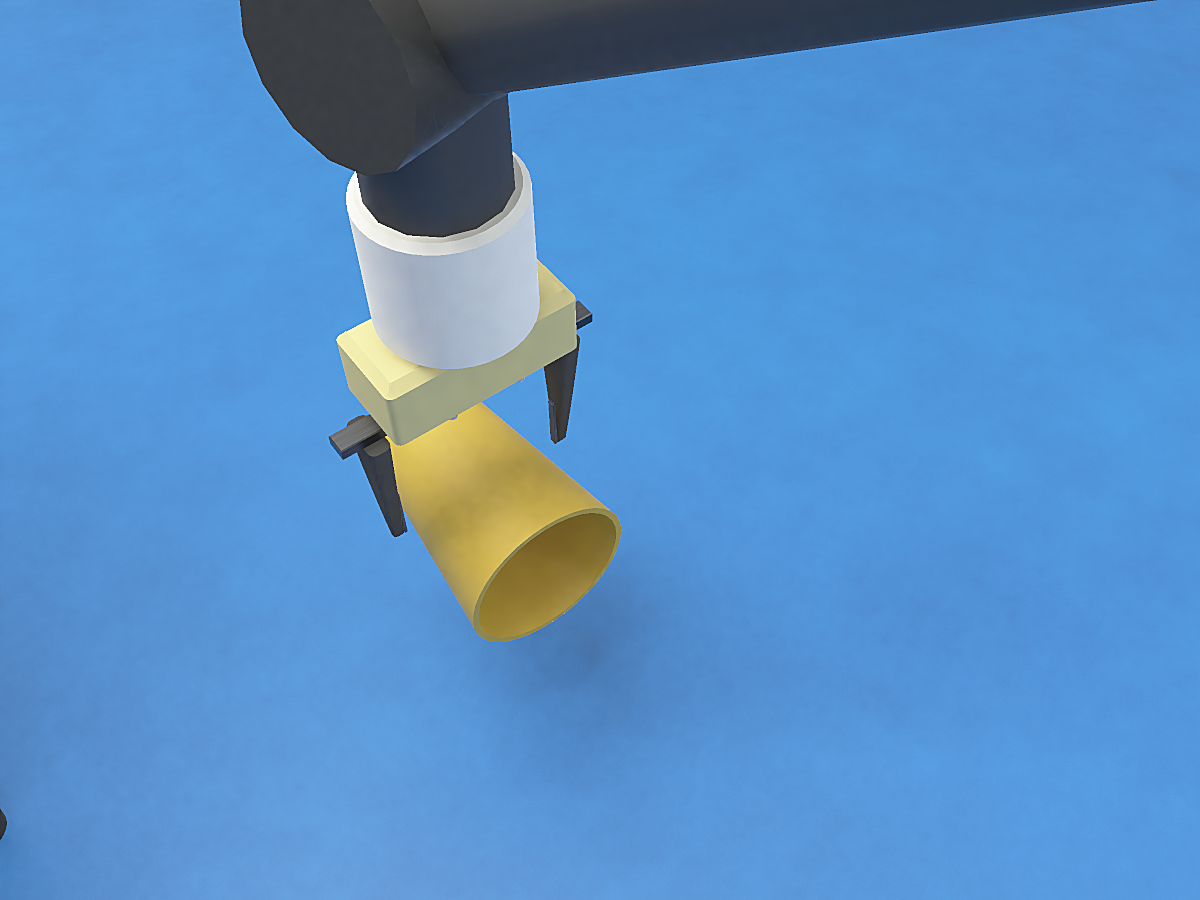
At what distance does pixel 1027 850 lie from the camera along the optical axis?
611 mm

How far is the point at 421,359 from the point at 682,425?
0.36 m

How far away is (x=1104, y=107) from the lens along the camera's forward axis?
1074 mm

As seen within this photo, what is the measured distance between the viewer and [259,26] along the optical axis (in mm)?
389

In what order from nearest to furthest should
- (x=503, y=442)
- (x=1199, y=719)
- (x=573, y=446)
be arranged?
(x=503, y=442) → (x=1199, y=719) → (x=573, y=446)

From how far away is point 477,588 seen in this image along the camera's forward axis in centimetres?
56.0

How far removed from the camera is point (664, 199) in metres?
1.01

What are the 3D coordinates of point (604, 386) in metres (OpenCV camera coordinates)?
(0.003, -0.043, 0.856)

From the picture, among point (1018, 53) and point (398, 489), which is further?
point (1018, 53)

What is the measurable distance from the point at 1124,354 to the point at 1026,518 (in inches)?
6.88

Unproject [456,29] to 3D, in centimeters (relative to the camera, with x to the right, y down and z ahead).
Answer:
(-4.0, -11.8, 35.7)

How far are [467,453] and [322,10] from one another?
0.26 m

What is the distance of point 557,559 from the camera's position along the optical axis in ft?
2.07

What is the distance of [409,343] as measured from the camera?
481 mm

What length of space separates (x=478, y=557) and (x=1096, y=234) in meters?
0.61

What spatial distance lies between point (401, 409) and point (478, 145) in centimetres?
12.0

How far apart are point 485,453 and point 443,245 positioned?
6.48 inches

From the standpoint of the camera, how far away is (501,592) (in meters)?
0.62

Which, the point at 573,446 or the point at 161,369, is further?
the point at 161,369

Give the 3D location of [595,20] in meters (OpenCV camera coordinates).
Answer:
(-0.001, -0.111, 0.327)

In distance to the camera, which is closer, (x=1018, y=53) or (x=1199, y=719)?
(x=1199, y=719)

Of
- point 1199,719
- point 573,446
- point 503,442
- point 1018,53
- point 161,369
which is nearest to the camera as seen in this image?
point 503,442

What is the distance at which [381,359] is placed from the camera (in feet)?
1.62
